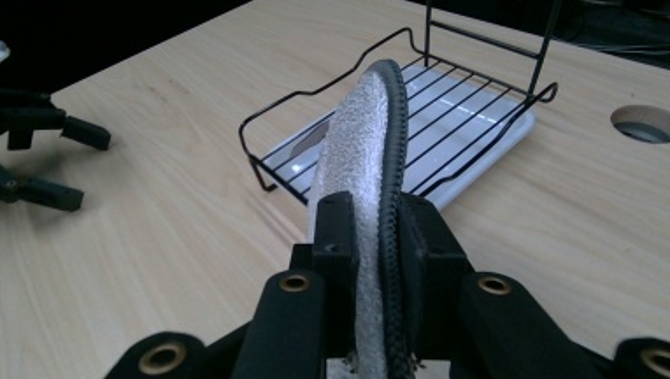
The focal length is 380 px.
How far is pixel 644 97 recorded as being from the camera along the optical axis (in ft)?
1.048

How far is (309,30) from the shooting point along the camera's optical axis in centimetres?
49.7

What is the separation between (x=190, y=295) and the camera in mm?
260

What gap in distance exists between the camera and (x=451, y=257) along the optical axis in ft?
0.236

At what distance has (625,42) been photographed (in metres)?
1.383

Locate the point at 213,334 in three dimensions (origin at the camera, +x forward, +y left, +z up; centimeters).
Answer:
(23.8, 7.7, -9.1)

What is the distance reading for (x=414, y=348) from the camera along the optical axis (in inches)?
3.09

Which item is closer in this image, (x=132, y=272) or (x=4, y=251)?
(x=132, y=272)

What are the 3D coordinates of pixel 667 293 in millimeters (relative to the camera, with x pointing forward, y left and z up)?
(212, -187, -59)

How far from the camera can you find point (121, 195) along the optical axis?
1.114ft

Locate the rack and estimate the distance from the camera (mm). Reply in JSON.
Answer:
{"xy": [455, 116], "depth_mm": 328}

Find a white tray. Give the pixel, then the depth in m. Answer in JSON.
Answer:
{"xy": [509, 139], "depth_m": 0.279}

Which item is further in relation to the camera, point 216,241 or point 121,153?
point 121,153

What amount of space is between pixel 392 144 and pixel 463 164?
0.191 meters

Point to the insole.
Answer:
(367, 132)

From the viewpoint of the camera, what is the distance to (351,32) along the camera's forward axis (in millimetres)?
477

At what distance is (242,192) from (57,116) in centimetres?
19.9

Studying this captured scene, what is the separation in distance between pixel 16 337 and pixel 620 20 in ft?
6.432

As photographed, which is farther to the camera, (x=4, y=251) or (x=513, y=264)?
(x=4, y=251)

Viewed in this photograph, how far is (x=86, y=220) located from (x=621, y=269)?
15.66 inches
